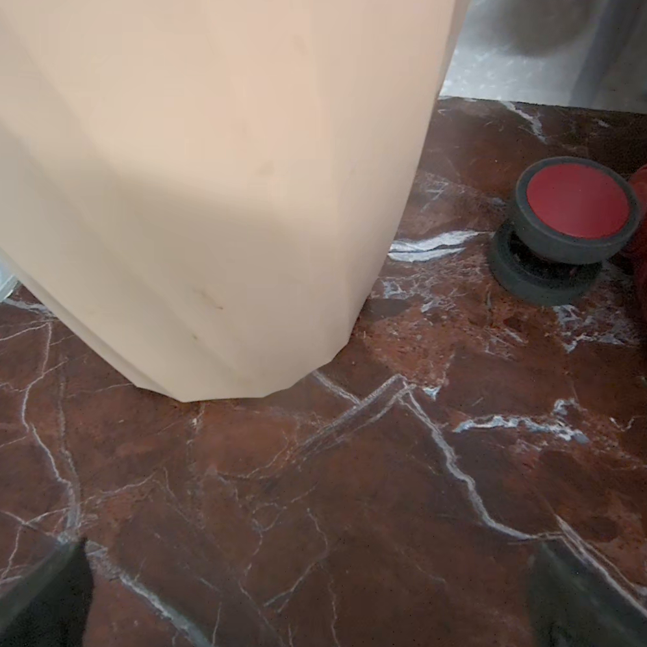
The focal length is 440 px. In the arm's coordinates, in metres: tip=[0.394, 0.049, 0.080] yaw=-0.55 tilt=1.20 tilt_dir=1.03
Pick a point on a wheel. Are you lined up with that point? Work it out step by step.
Wheel: pixel (545, 283)
Spot straight below the gripper: (312, 626)
Error right in the picture ≈ 0.122 m
Error up in the picture ≈ 0.134 m
Picture right, in the arm's axes = (cos(yaw), sin(yaw)) = (cos(-0.55), sin(-0.55)) = (0.853, -0.523)
Picture up, in the arm's axes = (-sin(yaw), cos(yaw)) = (0.523, 0.853)
Move = error right · picture right + error up · picture up = 0.122 · (0.853, -0.523) + 0.134 · (0.523, 0.853) = (0.174, 0.050) m
Target = tip + move = (0.394, 0.049) + (0.174, 0.050) = (0.568, 0.099) m
Length of the move = √(0.174² + 0.050²) = 0.181 m
Lined up (within 0.02 m)? 0.181 ≥ 0.02, so no
